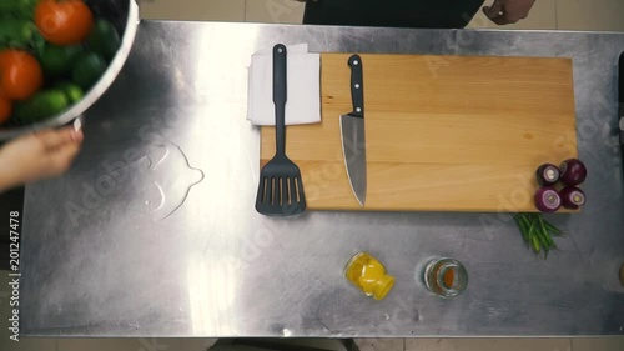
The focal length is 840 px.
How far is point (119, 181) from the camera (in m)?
1.724
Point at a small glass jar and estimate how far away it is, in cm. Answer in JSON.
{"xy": [368, 275], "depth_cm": 167.4}
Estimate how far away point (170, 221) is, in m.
1.717
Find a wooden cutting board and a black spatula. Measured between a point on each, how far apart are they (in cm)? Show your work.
Wooden cutting board: pixel (438, 131), depth: about 171.6 cm
Black spatula: pixel (280, 166), depth: about 166.9 cm
Gap in the image plane: about 33.1 cm
Depth gap = 171.6 - 166.9 = 4.7 cm
Distance = sqrt(gap in the image plane^2 + depth gap^2) = sqrt(33.1^2 + 4.7^2) = 33.4 cm
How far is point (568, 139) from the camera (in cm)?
174.6
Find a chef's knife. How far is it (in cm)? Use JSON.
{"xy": [356, 133], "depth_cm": 170.1}
